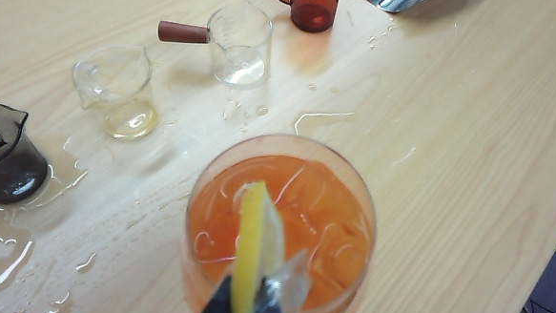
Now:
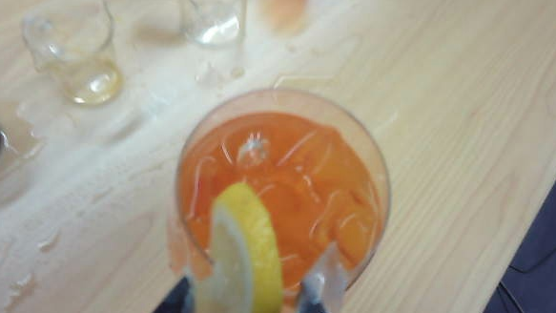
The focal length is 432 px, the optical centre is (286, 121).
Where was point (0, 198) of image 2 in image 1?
[45, 223]
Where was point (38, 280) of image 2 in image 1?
[75, 299]
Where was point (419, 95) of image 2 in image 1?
[435, 131]
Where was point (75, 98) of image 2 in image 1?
[115, 134]
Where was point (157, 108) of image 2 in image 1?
[188, 142]
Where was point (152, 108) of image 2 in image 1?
[182, 142]
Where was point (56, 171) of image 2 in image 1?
[96, 199]
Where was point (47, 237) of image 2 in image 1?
[84, 259]
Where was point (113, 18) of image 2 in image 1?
[152, 63]
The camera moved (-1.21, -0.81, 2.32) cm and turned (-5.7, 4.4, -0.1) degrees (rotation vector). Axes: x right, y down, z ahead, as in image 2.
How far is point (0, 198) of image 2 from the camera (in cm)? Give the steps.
In image 1: (45, 223)
Lens distortion: small
Corrected for the turn = (45, 223) rotated by (5.7, -4.4, 0.1) degrees = (4, 182)
Parallax in y = 182 - 198 = -16 px
Pixels from centre = 182 - 121 = 61 px
Depth = (focal length * move down - pixels from centre * move ahead) / parallax = (432 * (-0.81) - 61 * 2.32) / (-16) = (-349.92 - 141.52) / (-16) = -491.44 / (-16) = 30.7 cm
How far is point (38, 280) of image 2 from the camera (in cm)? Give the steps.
In image 1: (75, 299)
Lens distortion: small
Corrected for the turn = (75, 299) rotated by (5.7, -4.4, 0.1) degrees = (40, 256)
Parallax in y = 256 - 280 = -24 px
Pixels from centre = 256 - 121 = 135 px
Depth = (focal length * move down - pixels from centre * move ahead) / parallax = (432 * (-0.81) - 135 * 2.32) / (-24) = (-349.92 - 313.2) / (-24) = -663.12 / (-24) = 27.6 cm
